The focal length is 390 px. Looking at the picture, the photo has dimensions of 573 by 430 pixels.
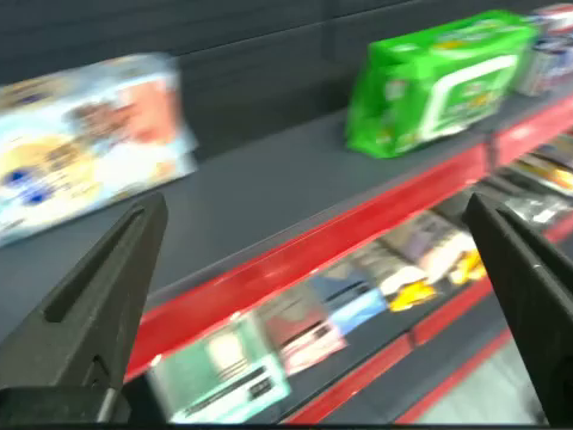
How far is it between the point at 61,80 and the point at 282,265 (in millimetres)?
260

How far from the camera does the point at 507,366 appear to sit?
3.938 feet

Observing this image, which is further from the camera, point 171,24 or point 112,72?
point 171,24

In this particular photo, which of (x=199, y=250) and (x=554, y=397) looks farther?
(x=199, y=250)

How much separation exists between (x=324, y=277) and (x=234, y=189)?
1.389 ft

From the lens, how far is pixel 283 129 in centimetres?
48.7

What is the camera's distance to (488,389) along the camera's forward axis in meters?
1.15

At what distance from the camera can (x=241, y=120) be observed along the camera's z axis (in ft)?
1.68

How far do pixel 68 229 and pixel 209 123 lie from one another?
222mm

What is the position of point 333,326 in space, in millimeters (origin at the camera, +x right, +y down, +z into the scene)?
(84, 202, 708)

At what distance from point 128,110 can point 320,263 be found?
219 millimetres

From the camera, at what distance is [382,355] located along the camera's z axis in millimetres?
724

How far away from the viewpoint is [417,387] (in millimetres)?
1051

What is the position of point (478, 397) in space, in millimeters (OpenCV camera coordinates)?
(561, 534, 1139)

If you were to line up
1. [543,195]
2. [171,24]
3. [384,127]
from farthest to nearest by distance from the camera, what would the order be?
[543,195] → [171,24] → [384,127]

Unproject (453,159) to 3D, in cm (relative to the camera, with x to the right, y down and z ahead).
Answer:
(18.0, -6.0, 42.7)

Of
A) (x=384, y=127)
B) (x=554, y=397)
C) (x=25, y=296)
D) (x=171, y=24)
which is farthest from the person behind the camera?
(x=171, y=24)

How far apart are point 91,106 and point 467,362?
114.3 centimetres

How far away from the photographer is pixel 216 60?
57.3cm

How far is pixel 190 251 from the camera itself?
33.7 centimetres

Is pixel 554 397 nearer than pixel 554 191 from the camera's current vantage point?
Yes

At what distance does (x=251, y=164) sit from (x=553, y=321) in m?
0.37

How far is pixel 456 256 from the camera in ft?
2.61
